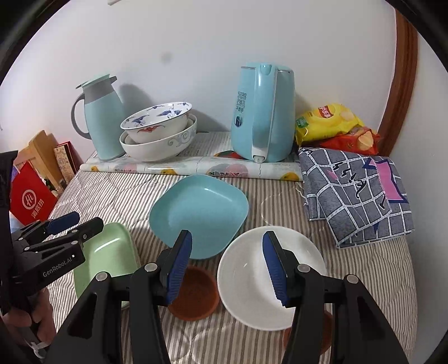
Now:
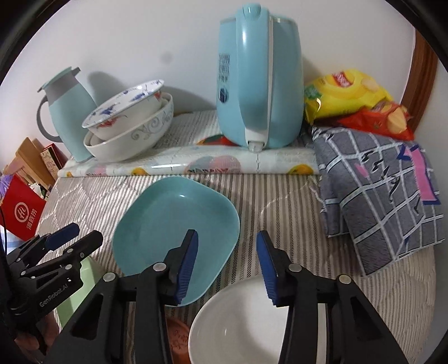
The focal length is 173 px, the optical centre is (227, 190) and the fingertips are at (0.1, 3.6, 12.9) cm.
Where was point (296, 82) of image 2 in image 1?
[289, 115]
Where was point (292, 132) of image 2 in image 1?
[285, 151]
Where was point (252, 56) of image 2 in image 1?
[264, 98]
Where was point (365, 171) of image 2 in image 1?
[335, 175]
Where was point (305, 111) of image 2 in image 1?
[295, 136]
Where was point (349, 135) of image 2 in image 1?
[324, 152]
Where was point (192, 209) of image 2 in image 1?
[214, 199]
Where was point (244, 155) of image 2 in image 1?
[251, 164]
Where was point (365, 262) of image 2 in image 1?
[339, 239]
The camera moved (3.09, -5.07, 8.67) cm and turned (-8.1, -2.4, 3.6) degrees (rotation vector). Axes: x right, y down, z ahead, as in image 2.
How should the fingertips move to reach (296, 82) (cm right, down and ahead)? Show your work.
Match in image 1: (289, 115)
Lens distortion: too large to triangulate
Depth by eye ≈ 18.5 cm
Right of the camera ≈ 9.2 cm
Down from the camera ≈ -14.5 cm
Offset = (right, down, depth) − fingertips = (9.2, -14.5, 18.5) − (0.1, 3.6, 12.9) = (9.1, -18.1, 5.6) cm
Would closing now pinch that exact spot? no
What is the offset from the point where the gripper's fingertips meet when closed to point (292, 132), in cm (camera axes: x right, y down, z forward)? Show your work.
Match in image 1: (285, 151)
Lens distortion: too large to triangulate
Depth by eye ≈ 24.1 cm
Right of the camera ≈ 10.0 cm
Down from the camera ≈ -8.9 cm
Offset = (right, down, depth) − fingertips = (10.0, -8.9, 24.1) − (0.1, 3.6, 12.9) = (9.9, -12.5, 11.2) cm
Would closing now pinch that exact spot? no
